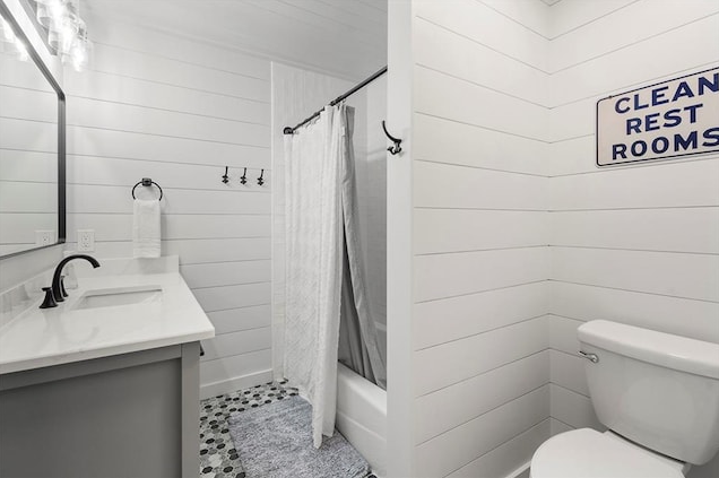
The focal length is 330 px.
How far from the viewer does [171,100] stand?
2.15 metres

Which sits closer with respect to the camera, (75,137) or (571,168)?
(571,168)

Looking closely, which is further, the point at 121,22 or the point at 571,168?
the point at 121,22

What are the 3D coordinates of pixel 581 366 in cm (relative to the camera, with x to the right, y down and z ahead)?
(104, 60, 155)

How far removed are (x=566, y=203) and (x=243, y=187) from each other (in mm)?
2014

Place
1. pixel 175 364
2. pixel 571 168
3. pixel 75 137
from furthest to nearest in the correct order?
pixel 75 137, pixel 571 168, pixel 175 364

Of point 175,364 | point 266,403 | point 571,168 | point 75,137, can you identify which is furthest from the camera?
point 266,403

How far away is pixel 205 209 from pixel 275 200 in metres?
0.49

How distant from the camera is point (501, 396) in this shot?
1468 millimetres

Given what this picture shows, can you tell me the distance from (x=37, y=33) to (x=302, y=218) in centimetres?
146

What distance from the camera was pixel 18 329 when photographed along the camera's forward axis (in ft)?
3.30

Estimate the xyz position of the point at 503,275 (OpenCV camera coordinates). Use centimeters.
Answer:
(64, 16, 146)

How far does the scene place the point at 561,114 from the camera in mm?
1604

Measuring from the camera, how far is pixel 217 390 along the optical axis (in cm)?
232

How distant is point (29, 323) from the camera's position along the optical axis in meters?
1.06

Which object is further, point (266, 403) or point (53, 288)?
point (266, 403)

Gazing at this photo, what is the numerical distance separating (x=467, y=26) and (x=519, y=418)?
5.66 ft

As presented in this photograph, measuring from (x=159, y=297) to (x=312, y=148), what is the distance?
1.19m

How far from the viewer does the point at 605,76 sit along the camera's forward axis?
1452 millimetres

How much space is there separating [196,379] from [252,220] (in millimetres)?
1547

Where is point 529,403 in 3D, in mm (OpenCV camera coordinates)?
(813, 789, 1587)

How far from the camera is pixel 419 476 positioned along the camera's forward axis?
122 cm

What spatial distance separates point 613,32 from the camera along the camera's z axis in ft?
4.68
